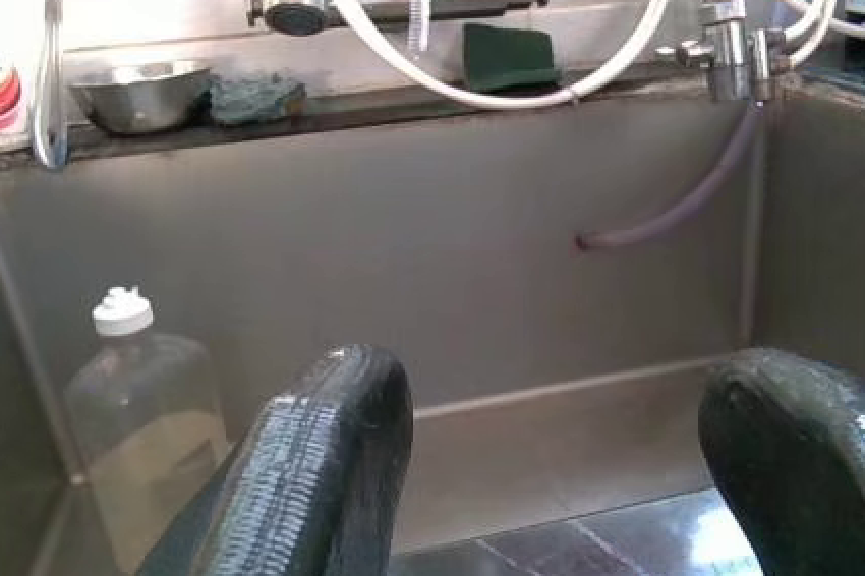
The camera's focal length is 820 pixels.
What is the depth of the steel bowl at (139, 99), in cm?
45.5
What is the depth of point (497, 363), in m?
0.601
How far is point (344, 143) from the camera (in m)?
0.512
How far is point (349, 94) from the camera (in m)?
0.541
